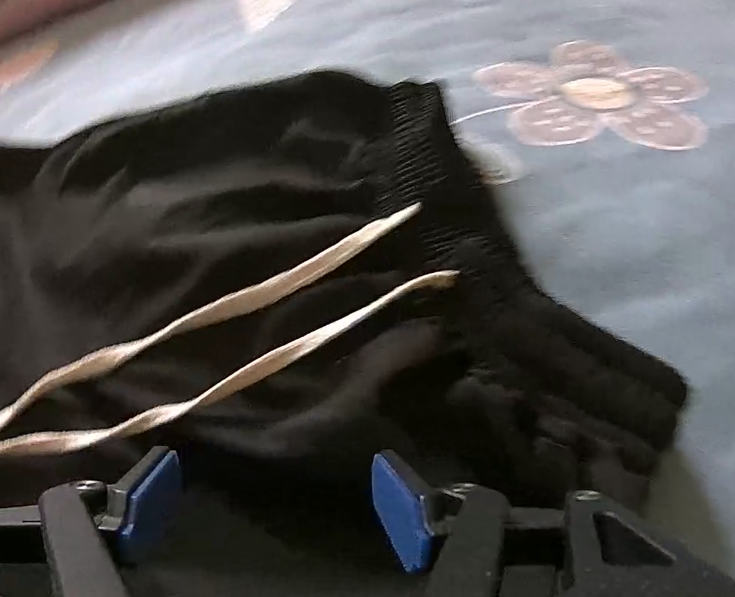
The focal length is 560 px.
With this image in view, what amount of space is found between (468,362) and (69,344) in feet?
0.63

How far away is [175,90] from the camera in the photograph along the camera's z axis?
438 millimetres

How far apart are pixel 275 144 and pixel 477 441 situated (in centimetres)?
22.6

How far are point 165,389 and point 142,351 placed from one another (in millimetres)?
24

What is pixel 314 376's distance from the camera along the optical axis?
215 millimetres

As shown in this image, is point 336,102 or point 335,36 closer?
point 336,102

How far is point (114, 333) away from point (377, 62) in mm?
279

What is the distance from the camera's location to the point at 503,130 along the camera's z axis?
1.077 feet

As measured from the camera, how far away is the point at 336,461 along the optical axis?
18.6 cm

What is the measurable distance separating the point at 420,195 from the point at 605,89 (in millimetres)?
189

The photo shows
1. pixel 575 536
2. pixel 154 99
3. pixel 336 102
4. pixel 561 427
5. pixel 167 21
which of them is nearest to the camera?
pixel 575 536

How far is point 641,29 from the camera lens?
389 mm

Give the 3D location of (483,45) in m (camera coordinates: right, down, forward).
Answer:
(0.093, -0.193, 0.399)

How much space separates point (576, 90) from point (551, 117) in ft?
0.13

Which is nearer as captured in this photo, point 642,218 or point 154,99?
point 642,218

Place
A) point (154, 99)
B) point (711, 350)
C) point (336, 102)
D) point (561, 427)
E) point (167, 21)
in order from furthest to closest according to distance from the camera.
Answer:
point (167, 21)
point (154, 99)
point (336, 102)
point (711, 350)
point (561, 427)

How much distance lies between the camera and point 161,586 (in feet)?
0.59

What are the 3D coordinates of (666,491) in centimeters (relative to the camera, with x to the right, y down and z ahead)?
(11.6, 7.0, 18.5)

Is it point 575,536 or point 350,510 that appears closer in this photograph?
point 575,536

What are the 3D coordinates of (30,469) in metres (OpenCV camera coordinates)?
(-0.144, 0.074, 0.206)

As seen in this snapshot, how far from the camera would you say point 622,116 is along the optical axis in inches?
12.67

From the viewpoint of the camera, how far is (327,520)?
7.41 inches

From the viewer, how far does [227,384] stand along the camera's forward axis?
21.2 cm
